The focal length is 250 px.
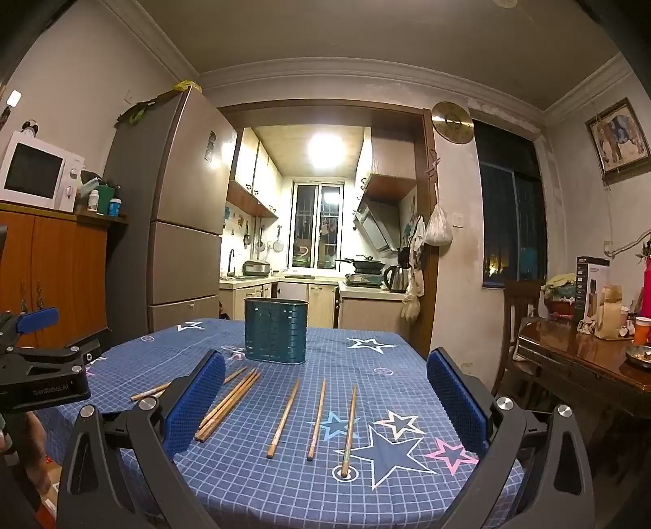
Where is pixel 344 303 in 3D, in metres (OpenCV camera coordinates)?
(0.138, 0.184, 1.757)

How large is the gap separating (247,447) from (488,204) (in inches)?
76.11

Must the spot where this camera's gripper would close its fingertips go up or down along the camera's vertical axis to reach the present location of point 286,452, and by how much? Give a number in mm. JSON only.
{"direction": "down", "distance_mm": 168}

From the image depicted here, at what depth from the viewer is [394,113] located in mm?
1463

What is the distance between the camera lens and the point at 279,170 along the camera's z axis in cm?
340.8

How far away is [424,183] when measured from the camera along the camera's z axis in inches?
59.83

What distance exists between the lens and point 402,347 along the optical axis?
2.264 ft

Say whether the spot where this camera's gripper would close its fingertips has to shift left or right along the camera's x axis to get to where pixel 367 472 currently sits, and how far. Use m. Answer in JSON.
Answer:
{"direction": "right", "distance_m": 0.045}

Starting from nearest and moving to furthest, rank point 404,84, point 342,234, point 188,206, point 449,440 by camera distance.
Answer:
point 449,440 < point 188,206 < point 404,84 < point 342,234

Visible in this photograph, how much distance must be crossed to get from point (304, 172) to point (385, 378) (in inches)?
138.61

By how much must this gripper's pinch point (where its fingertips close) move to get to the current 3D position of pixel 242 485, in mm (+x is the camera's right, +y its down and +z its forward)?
(-82, 168, 43)

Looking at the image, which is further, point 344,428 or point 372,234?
point 372,234

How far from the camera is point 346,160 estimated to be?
295.8cm

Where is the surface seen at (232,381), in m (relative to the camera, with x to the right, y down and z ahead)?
(-0.172, 0.194, 0.417)

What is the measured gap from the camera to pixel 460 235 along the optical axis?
1.435 metres

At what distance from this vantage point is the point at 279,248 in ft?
12.132

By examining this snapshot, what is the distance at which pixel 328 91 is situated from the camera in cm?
145.8

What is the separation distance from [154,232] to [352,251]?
3055mm

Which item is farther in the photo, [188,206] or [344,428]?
[188,206]

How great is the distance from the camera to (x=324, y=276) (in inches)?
141.70

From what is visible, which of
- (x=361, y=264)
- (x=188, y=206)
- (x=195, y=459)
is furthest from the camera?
(x=361, y=264)

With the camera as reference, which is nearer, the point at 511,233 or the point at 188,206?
the point at 188,206

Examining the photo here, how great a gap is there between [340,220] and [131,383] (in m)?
3.672

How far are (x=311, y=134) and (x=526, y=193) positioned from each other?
2165 mm

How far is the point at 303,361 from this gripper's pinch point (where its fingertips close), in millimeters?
460

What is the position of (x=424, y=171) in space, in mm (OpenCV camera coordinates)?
(691, -732, 1532)

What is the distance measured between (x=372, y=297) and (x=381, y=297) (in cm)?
6.8
